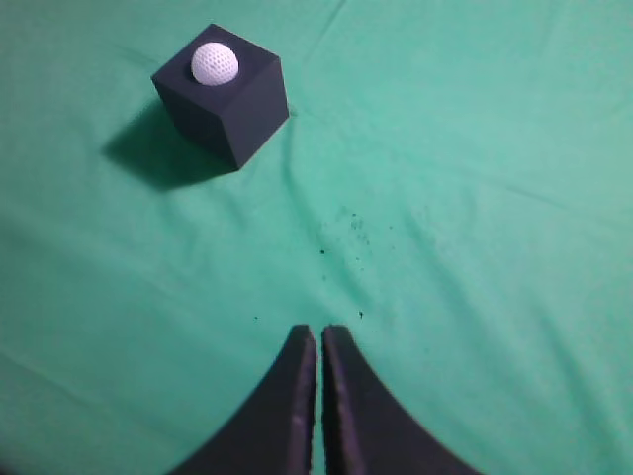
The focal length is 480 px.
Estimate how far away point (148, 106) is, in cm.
52.2
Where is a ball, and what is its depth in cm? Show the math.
Location: (215, 63)
Edge pixels: (191, 64), (237, 64)
Size in pixels = 237 - 191 = 46 px
Actual size: about 3.9 cm
Depth = focal length * actual size / size in pixels = 480 * 3.9 / 46 = 40.7 cm
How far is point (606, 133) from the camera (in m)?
0.471
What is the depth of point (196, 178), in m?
0.474
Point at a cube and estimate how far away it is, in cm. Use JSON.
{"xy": [236, 109], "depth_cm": 41.7}
